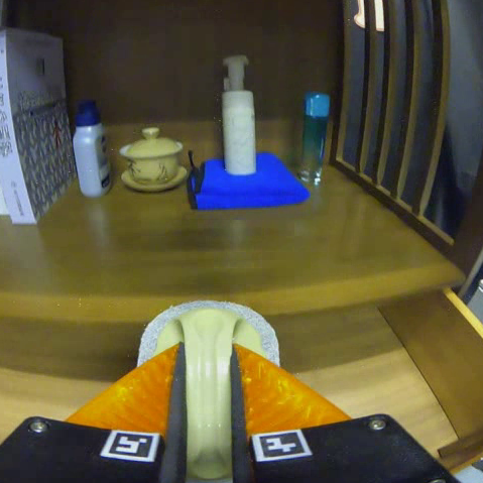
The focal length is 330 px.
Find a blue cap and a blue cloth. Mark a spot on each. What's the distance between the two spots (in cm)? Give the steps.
Blue cap: pixel (89, 114), depth ~ 38.0 cm
Blue cloth: pixel (247, 186), depth ~ 40.6 cm
Gap in the image plane ~ 22.2 cm
Depth gap = 40.6 - 38.0 = 2.6 cm
Total distance = sqrt(gap in the image plane**2 + depth gap**2) = sqrt(22.2**2 + 2.6**2) = 22.4 cm
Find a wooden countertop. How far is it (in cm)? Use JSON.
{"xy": [177, 261], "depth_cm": 29.0}
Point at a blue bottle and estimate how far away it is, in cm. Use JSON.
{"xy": [316, 130], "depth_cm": 43.6}
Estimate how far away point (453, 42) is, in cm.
21.1
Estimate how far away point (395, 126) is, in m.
0.35
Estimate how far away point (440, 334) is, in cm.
23.8
